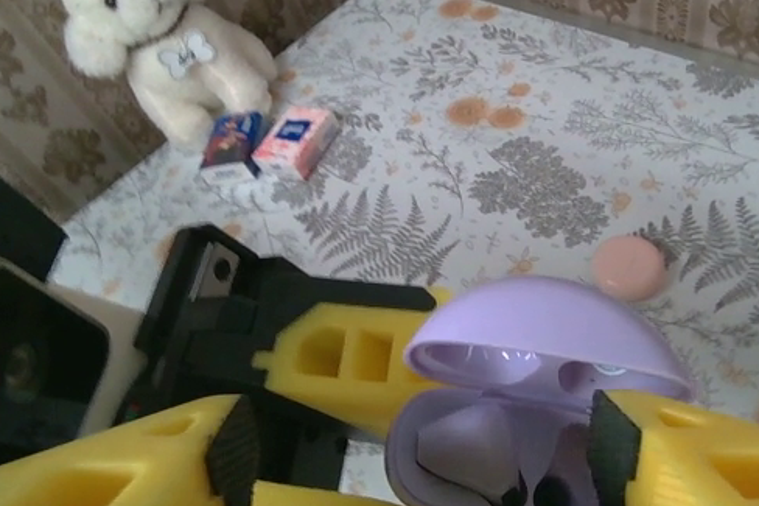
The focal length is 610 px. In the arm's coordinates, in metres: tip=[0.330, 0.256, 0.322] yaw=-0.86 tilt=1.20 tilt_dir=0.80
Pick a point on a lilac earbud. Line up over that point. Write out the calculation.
Lilac earbud: pixel (465, 447)
Spot straight below the gripper: (437, 443)
Gap right in the picture ≈ 0.004 m
Gap up in the picture ≈ -0.001 m
Picture right, in the arm's axes = (cos(yaw), sin(yaw)) = (cos(-0.86), sin(-0.86)) = (0.652, -0.758)
Picture up, in the arm's axes = (-sin(yaw), cos(yaw)) = (0.758, 0.652)
Move = gap right × picture right + gap up × picture up = 0.004 × (0.652, -0.758) + (-0.001) × (0.758, 0.652) = (0.002, -0.004) m
New position = tip + move = (0.330, 0.256) + (0.002, -0.004) = (0.332, 0.252) m
Distance to move = √(0.002² + (-0.004)²) = 0.004 m
Lined up to begin with (within 0.02 m)? 0.004 < 0.02, so yes
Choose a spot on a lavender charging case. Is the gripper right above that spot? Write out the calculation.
Lavender charging case: pixel (531, 344)
Spot straight below the gripper: (437, 443)
Gap right in the picture ≈ 0.018 m
Gap up in the picture ≈ 0.008 m
Picture right, in the arm's axes = (cos(yaw), sin(yaw)) = (cos(-0.86), sin(-0.86)) = (0.652, -0.758)
Picture up, in the arm's axes = (-sin(yaw), cos(yaw)) = (0.758, 0.652)
Move = gap right × picture right + gap up × picture up = 0.018 × (0.652, -0.758) + 0.008 × (0.758, 0.652) = (0.018, -0.008) m
New position = tip + move = (0.330, 0.256) + (0.018, -0.008) = (0.348, 0.248) m
Distance to move = √(0.018² + (-0.008)²) = 0.01970 m
Lined up (within 0.02 m)? 0.01970 < 0.02, so yes
